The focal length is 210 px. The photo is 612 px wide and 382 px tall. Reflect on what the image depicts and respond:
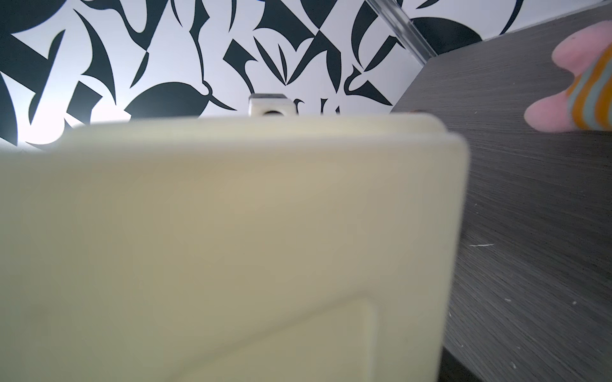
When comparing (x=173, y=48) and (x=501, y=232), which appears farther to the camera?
(x=173, y=48)

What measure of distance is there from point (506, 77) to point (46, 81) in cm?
99.6

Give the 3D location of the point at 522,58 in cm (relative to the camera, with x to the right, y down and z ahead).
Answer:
(37.0, -20.7, 35.5)

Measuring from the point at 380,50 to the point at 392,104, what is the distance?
150 millimetres

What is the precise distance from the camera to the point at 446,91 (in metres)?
0.482

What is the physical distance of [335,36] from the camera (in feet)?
1.948

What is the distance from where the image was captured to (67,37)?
1.677 ft

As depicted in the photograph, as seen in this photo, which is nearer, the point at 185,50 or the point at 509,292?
the point at 509,292

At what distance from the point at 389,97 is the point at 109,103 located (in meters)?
0.785

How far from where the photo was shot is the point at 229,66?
57.7 cm

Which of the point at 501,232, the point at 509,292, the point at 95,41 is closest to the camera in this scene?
the point at 509,292

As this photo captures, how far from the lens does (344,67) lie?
0.623m

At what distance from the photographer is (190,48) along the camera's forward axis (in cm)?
55.0

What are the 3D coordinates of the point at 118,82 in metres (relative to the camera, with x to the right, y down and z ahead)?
(-0.467, -0.263, 0.551)

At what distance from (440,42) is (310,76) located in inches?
14.31

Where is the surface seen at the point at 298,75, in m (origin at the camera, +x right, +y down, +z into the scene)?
(-0.002, -0.309, 0.610)

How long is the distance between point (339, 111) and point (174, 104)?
47.0 centimetres

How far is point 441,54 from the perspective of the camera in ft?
1.994

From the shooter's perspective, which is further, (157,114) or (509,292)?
(157,114)

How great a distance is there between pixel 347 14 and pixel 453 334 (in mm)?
689

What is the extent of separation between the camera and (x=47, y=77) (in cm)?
52.9

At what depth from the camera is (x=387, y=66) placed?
2.088 ft

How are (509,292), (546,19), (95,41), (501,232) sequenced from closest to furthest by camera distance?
(509,292), (501,232), (546,19), (95,41)
